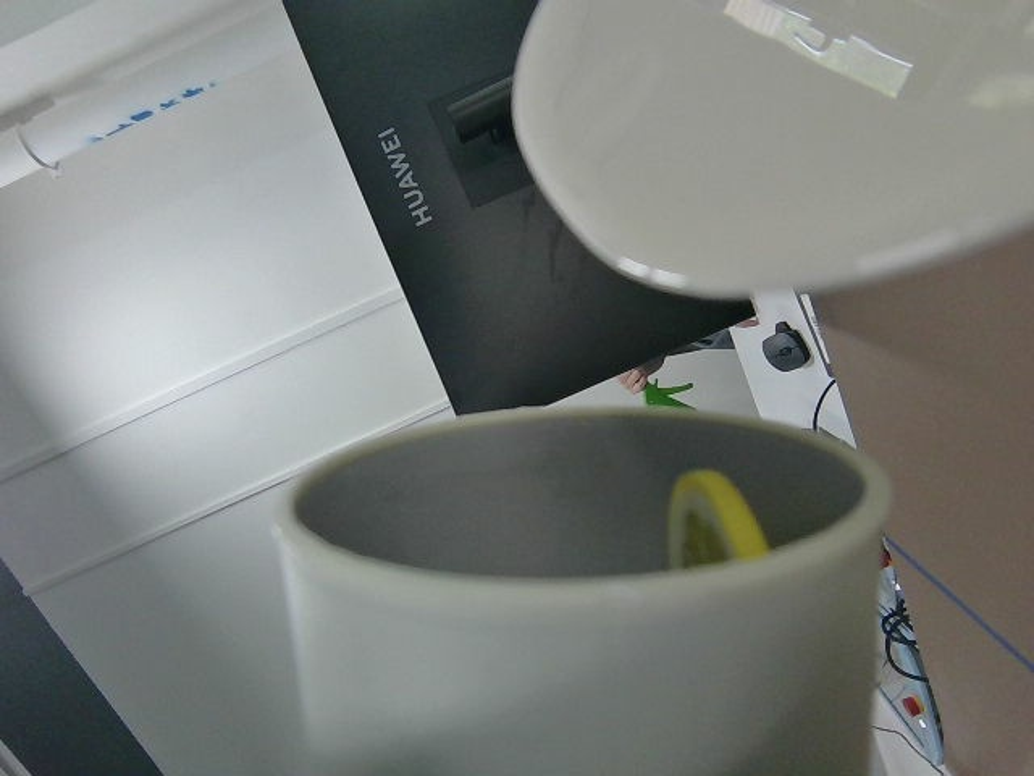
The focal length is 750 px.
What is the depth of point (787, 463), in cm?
13.6
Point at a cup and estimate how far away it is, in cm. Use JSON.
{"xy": [493, 621], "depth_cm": 7.8}
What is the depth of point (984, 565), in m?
0.571
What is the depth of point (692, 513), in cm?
13.5
